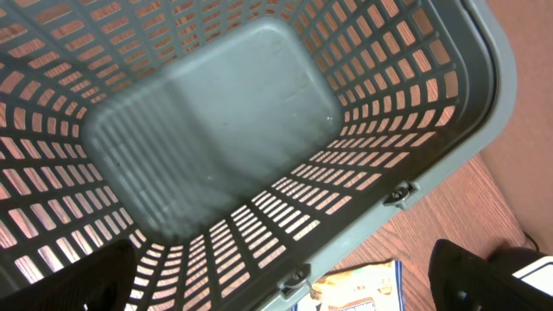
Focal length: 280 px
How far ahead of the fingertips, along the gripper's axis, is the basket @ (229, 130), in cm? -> 33.7 cm
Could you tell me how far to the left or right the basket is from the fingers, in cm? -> left: 7.6 cm
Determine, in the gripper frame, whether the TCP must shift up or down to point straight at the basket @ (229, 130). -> down
